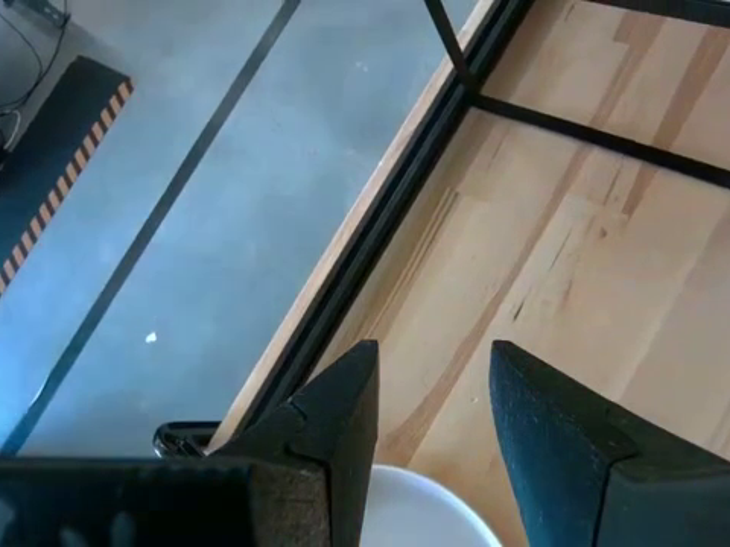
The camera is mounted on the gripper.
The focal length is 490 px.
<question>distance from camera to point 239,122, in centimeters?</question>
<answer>About 175.6 centimeters.</answer>
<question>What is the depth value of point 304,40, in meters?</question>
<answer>I'd estimate 1.739 meters.</answer>
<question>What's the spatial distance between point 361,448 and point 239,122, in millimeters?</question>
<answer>1821 millimeters</answer>
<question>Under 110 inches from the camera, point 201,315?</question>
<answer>Yep</answer>
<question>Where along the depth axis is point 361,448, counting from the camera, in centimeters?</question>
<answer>Roughly 7.9 centimeters from the viewpoint.</answer>
